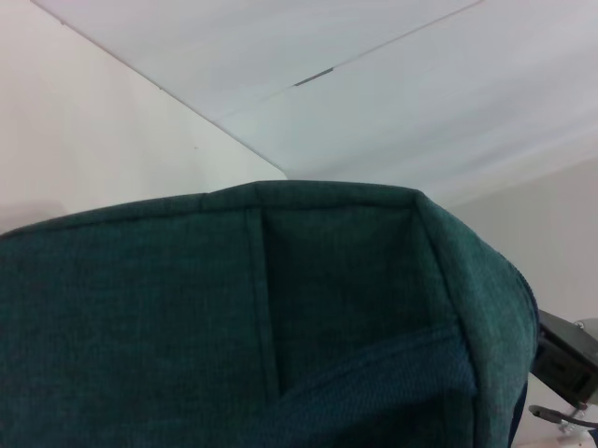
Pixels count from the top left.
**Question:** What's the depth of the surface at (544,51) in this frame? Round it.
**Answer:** 70 cm

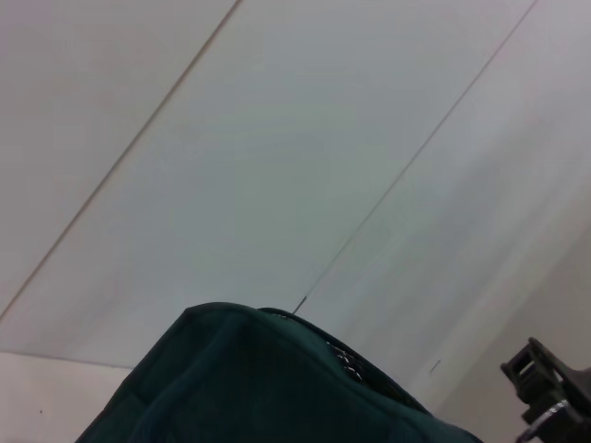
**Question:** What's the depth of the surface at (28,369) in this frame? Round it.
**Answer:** 49 cm

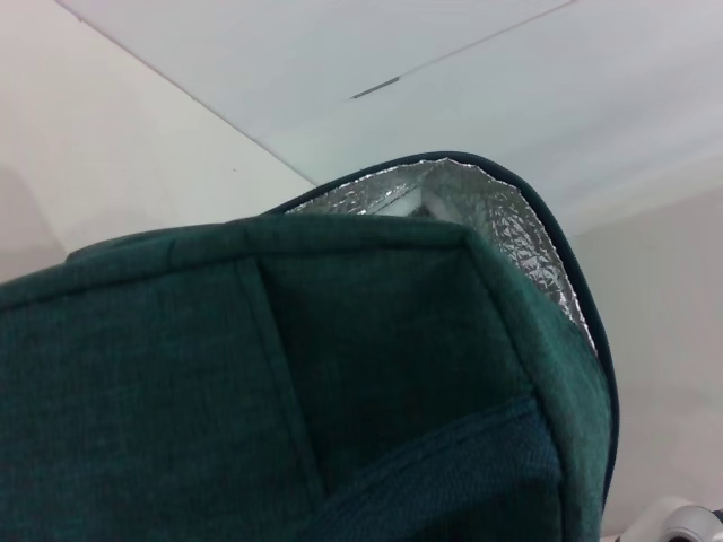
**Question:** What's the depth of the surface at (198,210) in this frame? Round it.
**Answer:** 50 cm

